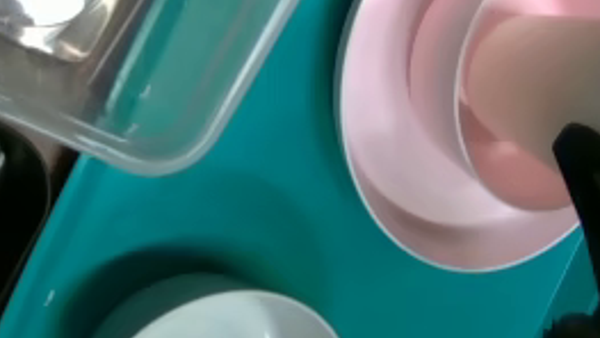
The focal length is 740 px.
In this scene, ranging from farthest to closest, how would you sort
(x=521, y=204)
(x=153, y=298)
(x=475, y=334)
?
(x=475, y=334) → (x=521, y=204) → (x=153, y=298)

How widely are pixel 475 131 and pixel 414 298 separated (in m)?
0.094

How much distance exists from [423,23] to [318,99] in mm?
57

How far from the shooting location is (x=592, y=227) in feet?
0.936

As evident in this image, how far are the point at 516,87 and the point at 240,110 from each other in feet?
0.372

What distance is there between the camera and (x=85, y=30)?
270mm

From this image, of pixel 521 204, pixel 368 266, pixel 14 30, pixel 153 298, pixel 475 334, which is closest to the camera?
pixel 14 30

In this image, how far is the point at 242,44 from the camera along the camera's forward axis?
203mm

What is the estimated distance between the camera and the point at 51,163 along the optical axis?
277 mm

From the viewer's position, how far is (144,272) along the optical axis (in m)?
0.316

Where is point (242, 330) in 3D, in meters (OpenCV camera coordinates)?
(-0.027, 0.072, 0.345)

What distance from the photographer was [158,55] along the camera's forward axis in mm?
268

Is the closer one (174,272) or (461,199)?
(174,272)

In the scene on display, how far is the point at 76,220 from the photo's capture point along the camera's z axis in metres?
0.292

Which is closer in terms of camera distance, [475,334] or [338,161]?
[338,161]

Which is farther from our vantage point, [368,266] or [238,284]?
[368,266]

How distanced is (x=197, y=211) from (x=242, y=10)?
0.433ft

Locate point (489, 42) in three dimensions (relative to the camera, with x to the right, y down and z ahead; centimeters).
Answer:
(8.3, -5.7, 34.2)

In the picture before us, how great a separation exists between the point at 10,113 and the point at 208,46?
65mm

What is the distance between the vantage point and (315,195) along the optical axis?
34.8 centimetres

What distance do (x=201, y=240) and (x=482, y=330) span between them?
0.178 metres

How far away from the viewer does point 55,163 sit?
0.277 m

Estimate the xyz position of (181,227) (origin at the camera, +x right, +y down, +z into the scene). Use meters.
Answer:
(-0.051, 0.025, 0.318)
